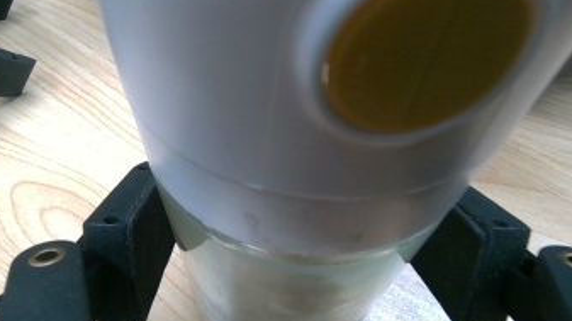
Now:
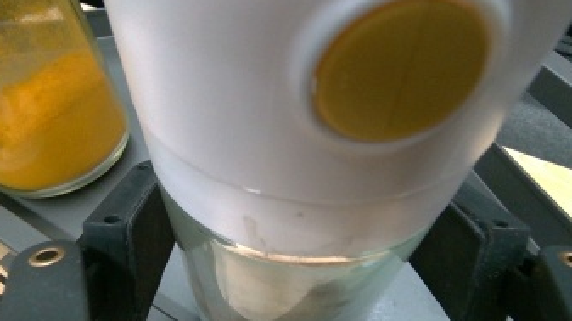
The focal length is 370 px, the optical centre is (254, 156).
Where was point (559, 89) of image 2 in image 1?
out of view
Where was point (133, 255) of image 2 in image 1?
on the gripper
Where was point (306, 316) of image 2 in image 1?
moved
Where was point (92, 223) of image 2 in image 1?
on the gripper
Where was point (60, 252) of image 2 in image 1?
on the gripper
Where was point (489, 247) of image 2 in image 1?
on the gripper
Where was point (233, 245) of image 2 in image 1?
moved
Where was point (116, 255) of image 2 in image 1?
on the gripper
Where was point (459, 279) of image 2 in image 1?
on the gripper
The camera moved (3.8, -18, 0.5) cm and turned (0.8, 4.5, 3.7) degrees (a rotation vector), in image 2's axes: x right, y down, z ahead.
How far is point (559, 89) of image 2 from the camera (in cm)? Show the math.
Match in image 1: out of view, so can't triangulate
Estimated depth ≈ 13.8 cm
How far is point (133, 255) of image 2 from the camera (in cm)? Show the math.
Match in image 1: it moves with the camera, so can't triangulate
Estimated depth ≈ 6.8 cm
